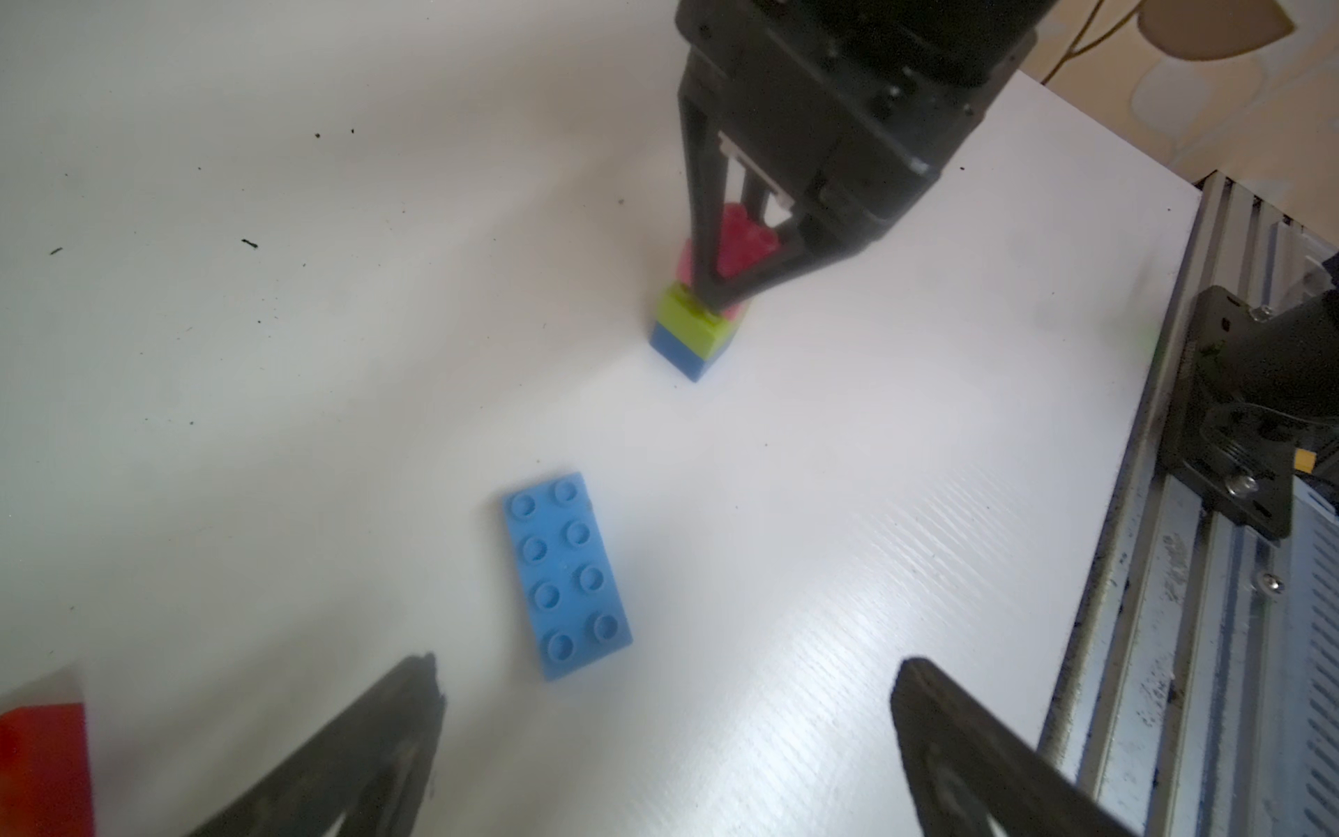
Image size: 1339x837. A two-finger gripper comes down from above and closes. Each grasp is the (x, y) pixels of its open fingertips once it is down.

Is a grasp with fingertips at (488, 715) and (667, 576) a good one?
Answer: Yes

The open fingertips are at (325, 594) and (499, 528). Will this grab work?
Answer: No

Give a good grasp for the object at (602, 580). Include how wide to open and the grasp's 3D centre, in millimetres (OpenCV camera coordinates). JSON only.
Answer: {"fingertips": [[494, 600], [630, 548]], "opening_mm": 54, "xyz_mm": [-40, 57, 182]}

